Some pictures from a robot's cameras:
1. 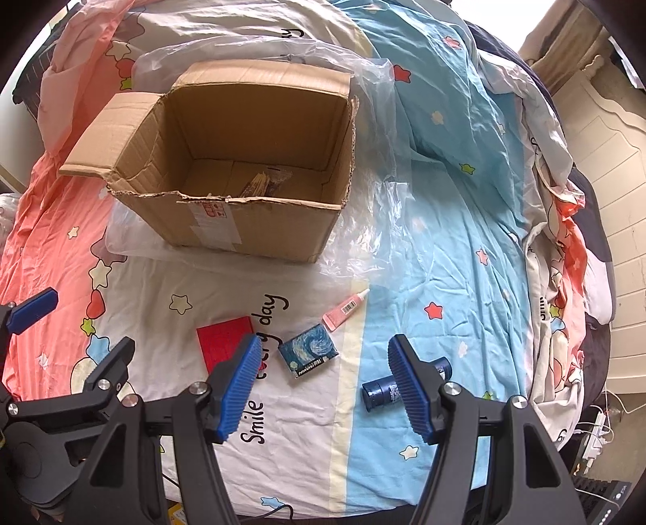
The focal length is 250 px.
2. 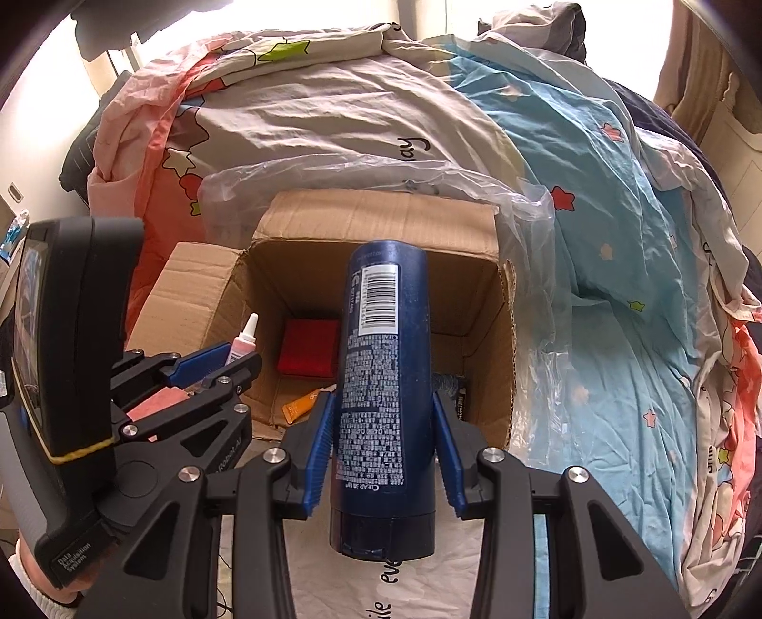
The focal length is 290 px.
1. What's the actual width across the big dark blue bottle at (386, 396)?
3.7 cm
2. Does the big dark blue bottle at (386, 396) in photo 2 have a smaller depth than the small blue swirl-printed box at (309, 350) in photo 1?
yes
